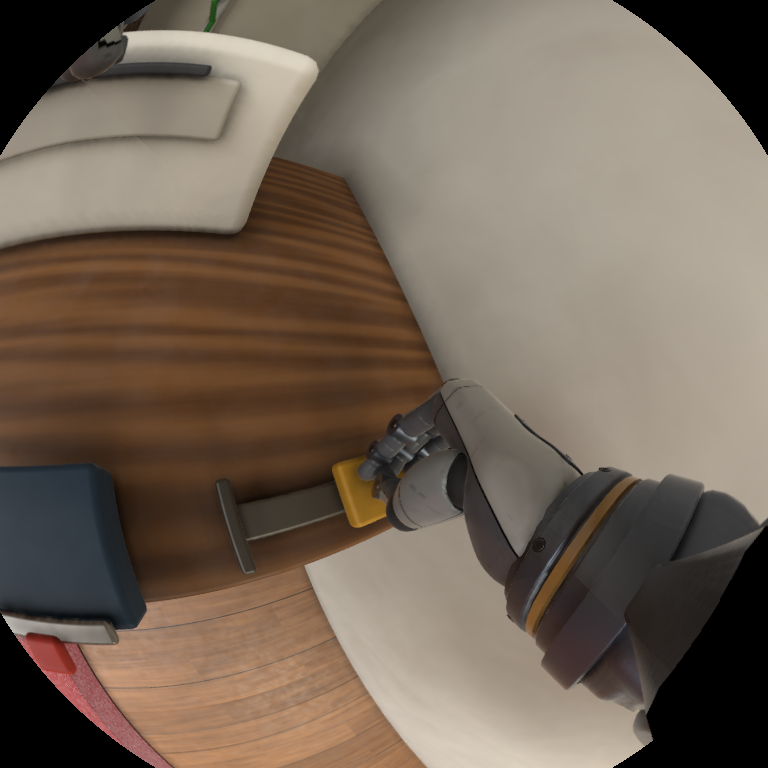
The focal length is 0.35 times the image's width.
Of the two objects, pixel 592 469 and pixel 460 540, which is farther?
pixel 460 540

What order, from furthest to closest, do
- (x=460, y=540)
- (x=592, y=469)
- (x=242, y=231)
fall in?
(x=460, y=540)
(x=242, y=231)
(x=592, y=469)

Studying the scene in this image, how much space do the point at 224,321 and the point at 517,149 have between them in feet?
1.30

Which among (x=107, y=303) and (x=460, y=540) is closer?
(x=107, y=303)

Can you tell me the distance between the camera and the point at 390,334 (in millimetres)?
333

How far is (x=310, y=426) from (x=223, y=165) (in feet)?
0.86

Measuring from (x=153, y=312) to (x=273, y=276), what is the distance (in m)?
0.14

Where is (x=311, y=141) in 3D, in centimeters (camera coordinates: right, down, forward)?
(-26.6, -89.0, 67.9)

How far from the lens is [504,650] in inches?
10.02

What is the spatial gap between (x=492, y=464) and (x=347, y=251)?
37.4 centimetres

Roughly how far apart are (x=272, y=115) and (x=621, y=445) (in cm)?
43.9

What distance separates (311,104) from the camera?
2.360ft

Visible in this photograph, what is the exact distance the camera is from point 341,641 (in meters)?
0.77

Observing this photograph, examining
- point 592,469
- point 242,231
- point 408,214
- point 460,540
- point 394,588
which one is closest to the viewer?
point 592,469

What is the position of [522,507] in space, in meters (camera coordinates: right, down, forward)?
(0.038, 0.034, 0.063)

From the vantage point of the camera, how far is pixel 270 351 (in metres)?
0.23

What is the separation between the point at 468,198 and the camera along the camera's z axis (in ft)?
0.95

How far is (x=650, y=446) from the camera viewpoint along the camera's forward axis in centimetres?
15.9

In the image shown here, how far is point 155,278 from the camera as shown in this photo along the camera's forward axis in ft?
0.58

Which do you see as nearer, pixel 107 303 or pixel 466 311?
pixel 107 303

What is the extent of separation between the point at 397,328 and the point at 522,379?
0.17 m

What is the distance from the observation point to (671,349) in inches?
5.52

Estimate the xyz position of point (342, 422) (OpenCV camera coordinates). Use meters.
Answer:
(-0.037, 0.035, 0.239)
